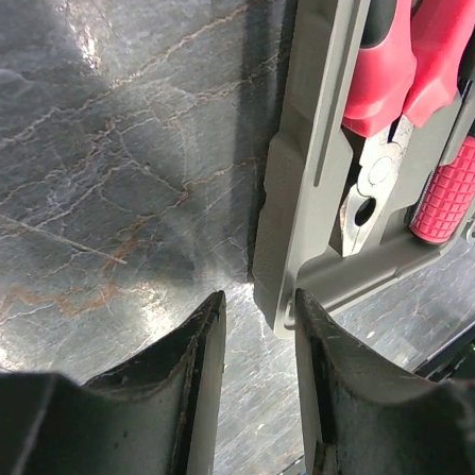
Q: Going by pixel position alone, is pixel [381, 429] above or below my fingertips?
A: below
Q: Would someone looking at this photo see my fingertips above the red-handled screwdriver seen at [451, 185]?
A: no
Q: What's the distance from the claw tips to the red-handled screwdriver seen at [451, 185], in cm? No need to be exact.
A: 10 cm
